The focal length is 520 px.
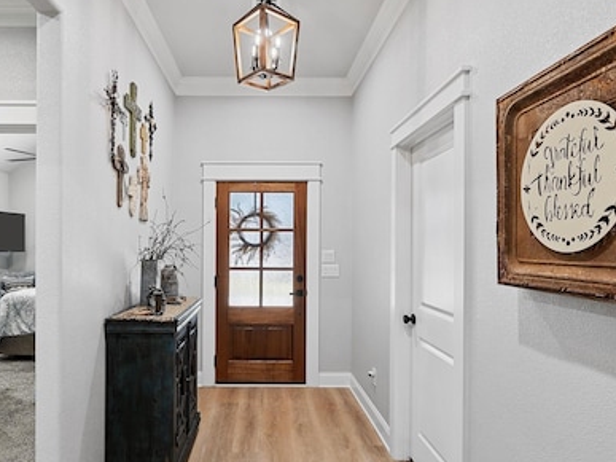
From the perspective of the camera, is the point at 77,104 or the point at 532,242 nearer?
the point at 532,242

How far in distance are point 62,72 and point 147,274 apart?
146 cm

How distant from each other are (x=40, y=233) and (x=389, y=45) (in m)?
2.50

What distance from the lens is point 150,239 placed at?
153 inches

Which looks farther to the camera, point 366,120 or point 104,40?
point 366,120

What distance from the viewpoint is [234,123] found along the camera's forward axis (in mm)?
4779

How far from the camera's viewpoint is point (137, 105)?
10.8ft

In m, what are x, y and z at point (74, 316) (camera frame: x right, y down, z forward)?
(-1.01, 0.37, 2.14)

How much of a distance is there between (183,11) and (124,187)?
125cm

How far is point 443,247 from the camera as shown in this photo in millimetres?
2719

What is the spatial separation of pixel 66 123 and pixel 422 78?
176 cm

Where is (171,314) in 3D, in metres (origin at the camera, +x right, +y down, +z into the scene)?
(-0.76, 0.46, 2.79)

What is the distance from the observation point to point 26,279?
6580mm

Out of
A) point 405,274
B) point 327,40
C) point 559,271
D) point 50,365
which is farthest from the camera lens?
point 327,40

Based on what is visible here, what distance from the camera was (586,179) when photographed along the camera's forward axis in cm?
128

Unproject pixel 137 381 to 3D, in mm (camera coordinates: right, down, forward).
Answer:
(-880, 774, 2586)

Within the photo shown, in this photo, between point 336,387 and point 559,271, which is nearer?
point 559,271

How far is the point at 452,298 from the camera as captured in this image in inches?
101

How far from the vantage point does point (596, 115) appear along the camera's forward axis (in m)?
1.25

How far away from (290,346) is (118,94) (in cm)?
279

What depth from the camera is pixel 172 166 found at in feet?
15.3

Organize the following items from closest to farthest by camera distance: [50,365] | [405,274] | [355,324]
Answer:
[50,365]
[405,274]
[355,324]

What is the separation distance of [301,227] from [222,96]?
141cm
